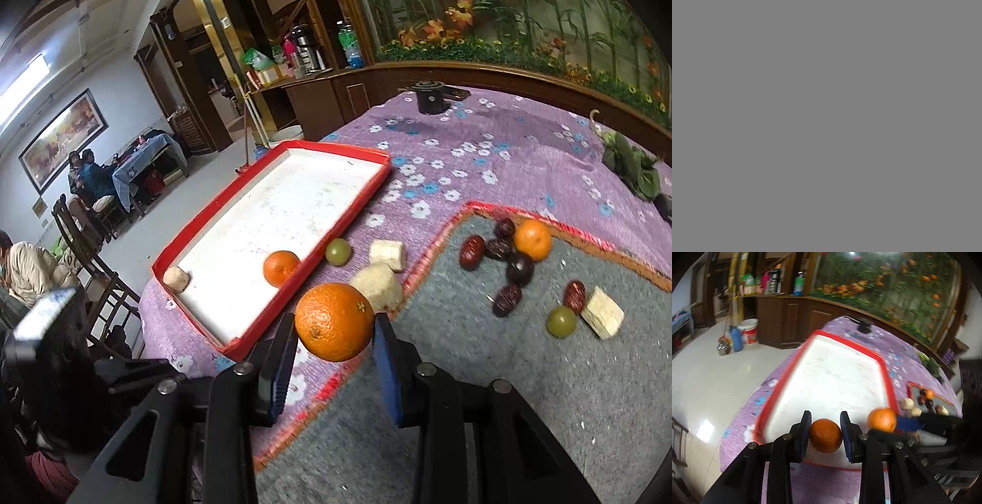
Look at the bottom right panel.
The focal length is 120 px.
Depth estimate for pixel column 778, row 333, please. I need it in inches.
approximately 53.2 in
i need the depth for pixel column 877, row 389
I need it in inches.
approximately 9.8 in
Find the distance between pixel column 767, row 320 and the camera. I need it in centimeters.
approximately 123.2 cm
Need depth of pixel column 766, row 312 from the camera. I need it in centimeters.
approximately 115.3 cm
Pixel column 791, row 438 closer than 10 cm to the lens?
yes
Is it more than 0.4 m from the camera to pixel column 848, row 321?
yes
